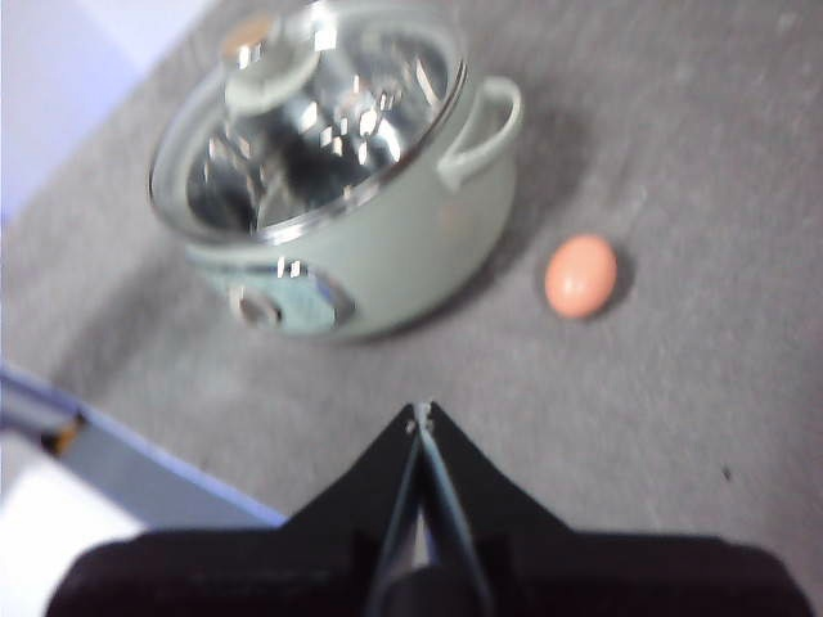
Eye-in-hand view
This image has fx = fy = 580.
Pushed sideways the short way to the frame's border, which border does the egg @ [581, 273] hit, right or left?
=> right
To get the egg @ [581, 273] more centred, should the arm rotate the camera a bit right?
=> yes
